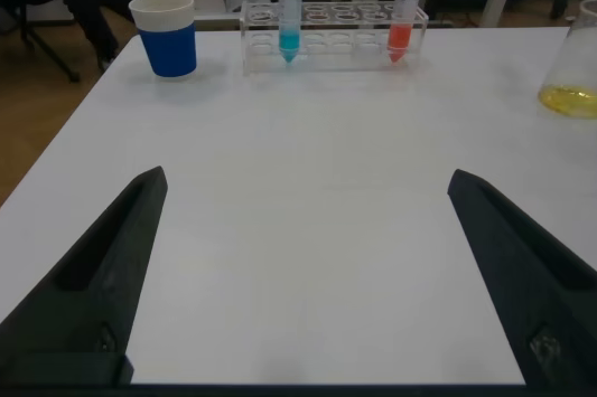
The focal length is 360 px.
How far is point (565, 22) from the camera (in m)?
2.680
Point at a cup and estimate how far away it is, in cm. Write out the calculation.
Position in the image: (162, 11)
Opposite edges: (142, 37), (194, 34)
Apparent size = √((194 - 142)² + (37 - 34)²) = 52 px
True size ≈ 6.4 cm
Distance = focal length × true size / apparent size = 360 × 6.4 / 52 = 44.3 cm
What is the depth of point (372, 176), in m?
0.345
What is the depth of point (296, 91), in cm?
46.3
